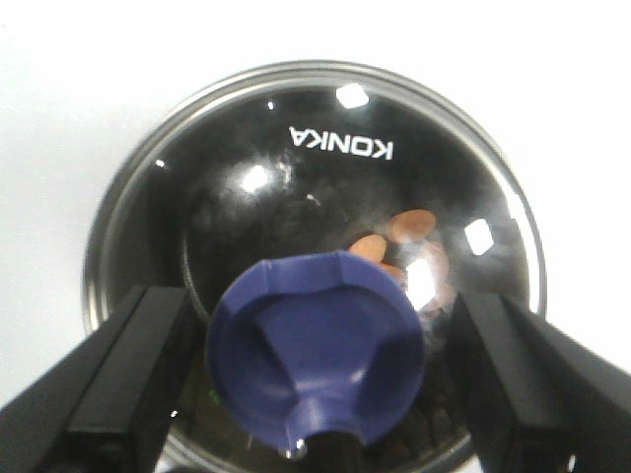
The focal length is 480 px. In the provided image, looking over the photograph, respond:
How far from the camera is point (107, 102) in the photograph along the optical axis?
0.266 meters

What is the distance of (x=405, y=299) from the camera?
99 mm

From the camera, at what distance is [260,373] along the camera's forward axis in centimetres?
10.5

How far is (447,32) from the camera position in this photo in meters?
0.258

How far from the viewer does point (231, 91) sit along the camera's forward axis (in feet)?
0.572

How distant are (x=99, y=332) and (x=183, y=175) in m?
0.113

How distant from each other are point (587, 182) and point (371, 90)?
0.162 meters

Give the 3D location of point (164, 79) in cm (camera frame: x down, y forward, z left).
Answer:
(-7.3, 26.4, 8.2)

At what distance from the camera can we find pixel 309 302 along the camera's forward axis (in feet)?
0.331

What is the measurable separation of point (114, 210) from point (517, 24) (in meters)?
0.220

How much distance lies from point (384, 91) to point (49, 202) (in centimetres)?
20.5

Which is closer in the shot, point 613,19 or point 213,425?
point 213,425

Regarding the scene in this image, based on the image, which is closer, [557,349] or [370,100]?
[557,349]

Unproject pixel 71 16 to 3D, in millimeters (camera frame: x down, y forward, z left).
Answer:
(-106, 260, 130)

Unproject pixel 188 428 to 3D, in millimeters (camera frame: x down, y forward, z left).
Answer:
(86, 196, 51)

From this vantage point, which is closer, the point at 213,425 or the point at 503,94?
the point at 213,425

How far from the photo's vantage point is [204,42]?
261mm

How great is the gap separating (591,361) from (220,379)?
6.8 cm

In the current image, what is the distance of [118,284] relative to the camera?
0.628 feet

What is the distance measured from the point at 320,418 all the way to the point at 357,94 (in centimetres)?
11.5

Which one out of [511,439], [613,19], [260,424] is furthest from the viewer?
[613,19]

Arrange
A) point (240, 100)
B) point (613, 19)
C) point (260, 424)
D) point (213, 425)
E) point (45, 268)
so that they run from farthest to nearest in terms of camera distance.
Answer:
point (45, 268) → point (613, 19) → point (213, 425) → point (240, 100) → point (260, 424)

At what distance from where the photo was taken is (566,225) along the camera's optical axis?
0.888 ft
